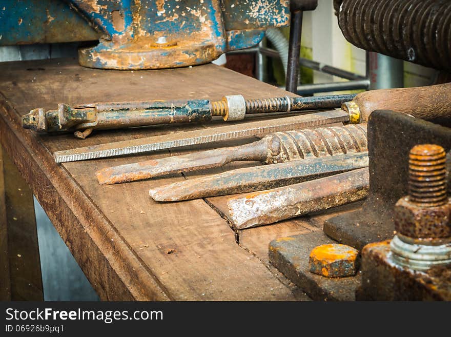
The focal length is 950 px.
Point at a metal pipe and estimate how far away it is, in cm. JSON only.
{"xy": [333, 86], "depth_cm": 214.6}
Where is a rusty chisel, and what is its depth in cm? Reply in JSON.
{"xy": [249, 153], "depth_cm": 95.8}
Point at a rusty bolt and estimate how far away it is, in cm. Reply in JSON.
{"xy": [333, 260], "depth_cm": 75.4}
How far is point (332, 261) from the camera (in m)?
0.754
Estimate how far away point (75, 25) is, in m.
1.439
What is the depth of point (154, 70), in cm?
141.3
